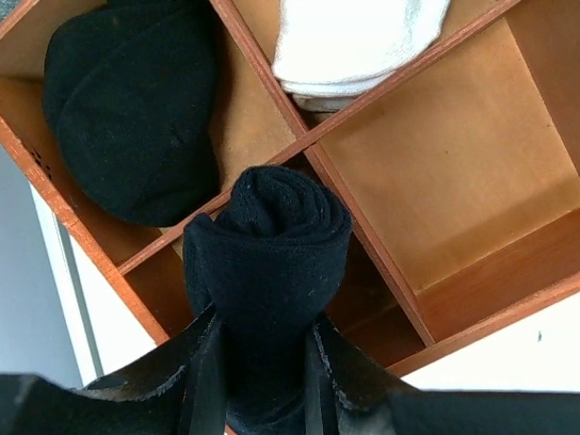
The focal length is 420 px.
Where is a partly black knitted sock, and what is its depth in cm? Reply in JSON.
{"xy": [268, 261], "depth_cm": 10.7}
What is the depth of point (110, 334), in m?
0.23
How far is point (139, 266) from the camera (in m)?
0.16
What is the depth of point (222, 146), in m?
0.18
